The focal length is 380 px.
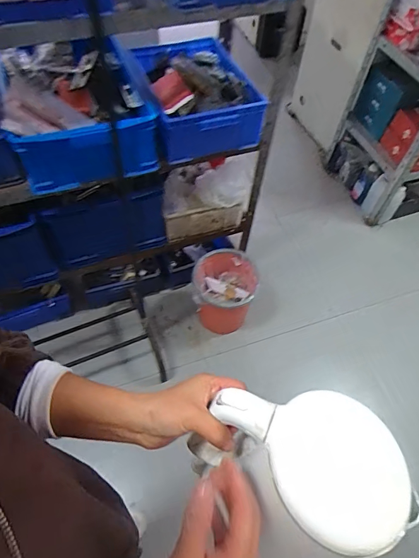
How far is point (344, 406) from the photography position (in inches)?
13.84

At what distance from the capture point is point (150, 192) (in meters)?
1.154

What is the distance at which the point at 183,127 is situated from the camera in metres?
0.960

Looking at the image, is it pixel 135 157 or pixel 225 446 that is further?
pixel 135 157

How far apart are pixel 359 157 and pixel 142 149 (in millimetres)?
1323

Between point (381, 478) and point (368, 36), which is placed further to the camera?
point (368, 36)

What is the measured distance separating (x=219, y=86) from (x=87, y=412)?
97.8 cm

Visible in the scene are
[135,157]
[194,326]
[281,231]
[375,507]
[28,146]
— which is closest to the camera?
[375,507]

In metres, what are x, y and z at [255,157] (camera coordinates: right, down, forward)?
(0.144, -0.385, 1.202)

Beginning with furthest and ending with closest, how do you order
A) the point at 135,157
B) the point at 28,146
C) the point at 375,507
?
1. the point at 135,157
2. the point at 28,146
3. the point at 375,507

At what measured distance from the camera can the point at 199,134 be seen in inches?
39.23

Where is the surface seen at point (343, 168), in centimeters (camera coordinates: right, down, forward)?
(70.4, -58.1, 200.7)

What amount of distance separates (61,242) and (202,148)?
511 mm

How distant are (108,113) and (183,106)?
0.655ft

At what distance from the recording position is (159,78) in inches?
42.92

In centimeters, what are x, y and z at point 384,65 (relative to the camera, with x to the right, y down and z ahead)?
(74.9, -91.7, 163.9)

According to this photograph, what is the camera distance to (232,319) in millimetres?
1512

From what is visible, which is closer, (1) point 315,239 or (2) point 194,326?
(2) point 194,326

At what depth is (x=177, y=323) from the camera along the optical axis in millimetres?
1508

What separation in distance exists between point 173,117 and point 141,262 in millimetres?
640

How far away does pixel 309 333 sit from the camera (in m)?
1.516

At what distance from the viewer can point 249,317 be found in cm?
154.2

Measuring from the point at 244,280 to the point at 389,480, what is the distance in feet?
3.663
